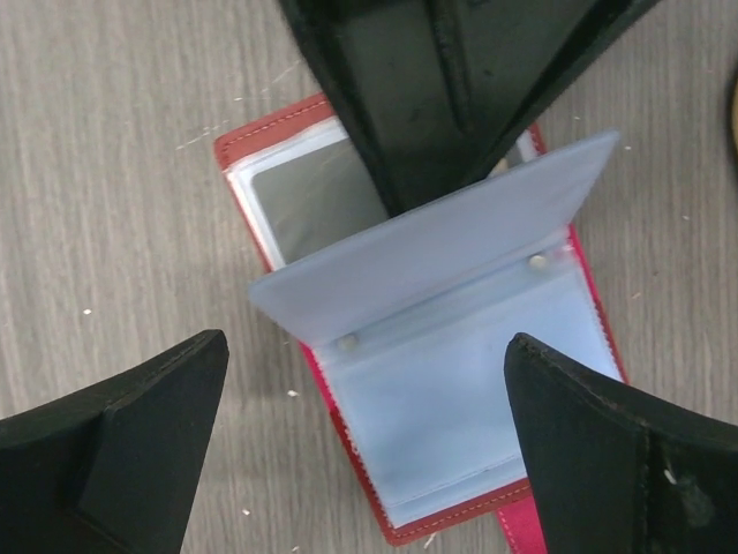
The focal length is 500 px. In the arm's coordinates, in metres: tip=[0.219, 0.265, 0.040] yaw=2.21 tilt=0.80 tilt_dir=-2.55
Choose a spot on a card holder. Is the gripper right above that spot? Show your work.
Card holder: at (406, 294)
Spot straight below the gripper: (359, 332)
Error right in the picture ≈ 0.015 m
Error up in the picture ≈ 0.014 m
Picture right, in the arm's axes = (cos(yaw), sin(yaw)) = (cos(2.21), sin(2.21)) = (-0.597, 0.803)
Picture up, in the arm's axes = (-sin(yaw), cos(yaw)) = (-0.803, -0.597)
Move = error right × picture right + error up × picture up = 0.015 × (-0.597, 0.803) + 0.014 × (-0.803, -0.597) = (-0.020, 0.004) m
Goal = tip + move = (0.219, 0.265) + (-0.020, 0.004) = (0.199, 0.269) m
Length of the move = √((-0.020)² + 0.004²) = 0.02040 m
Lined up (within 0.02 m)? 0.02040 ≥ 0.02, so no
